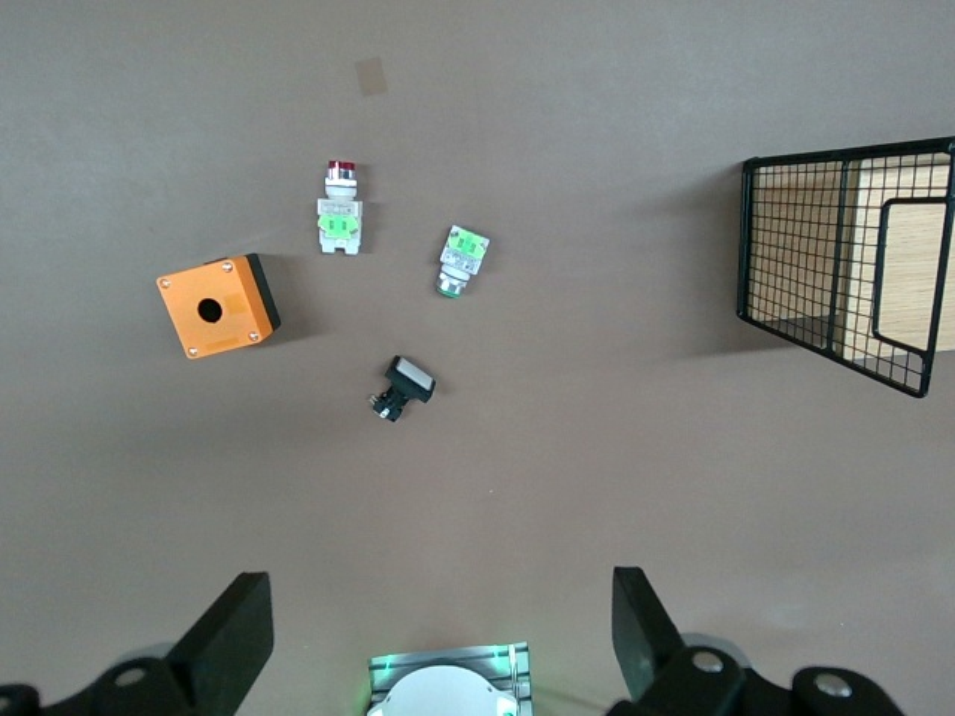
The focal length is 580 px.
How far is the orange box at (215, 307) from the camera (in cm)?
50.5
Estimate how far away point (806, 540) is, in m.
0.683
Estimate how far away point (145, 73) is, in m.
0.511
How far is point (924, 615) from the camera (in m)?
0.723
